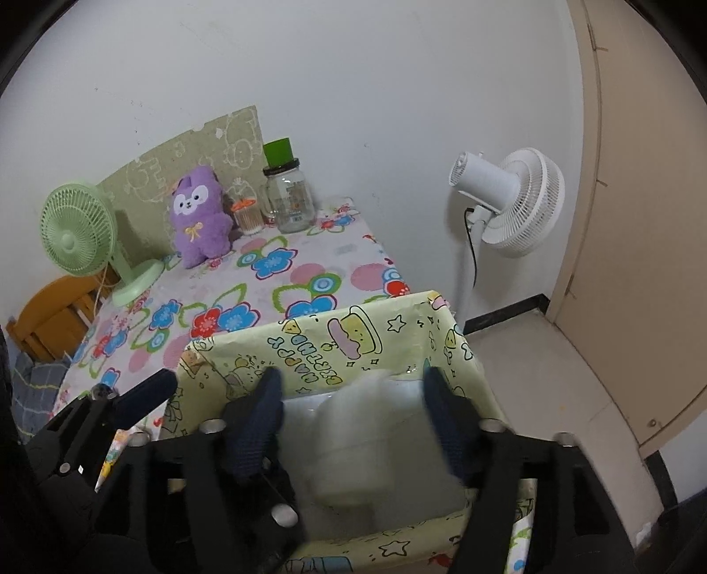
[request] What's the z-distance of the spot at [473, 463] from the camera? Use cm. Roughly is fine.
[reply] 6 centimeters.
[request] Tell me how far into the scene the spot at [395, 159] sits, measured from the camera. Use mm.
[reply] 615 millimeters.
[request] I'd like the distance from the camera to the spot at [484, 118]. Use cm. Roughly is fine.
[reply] 56 centimeters.
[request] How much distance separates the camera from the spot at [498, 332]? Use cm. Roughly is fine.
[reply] 114 centimeters.
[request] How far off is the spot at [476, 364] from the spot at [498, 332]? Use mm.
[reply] 1188 millimeters.
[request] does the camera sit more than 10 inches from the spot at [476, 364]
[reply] No.
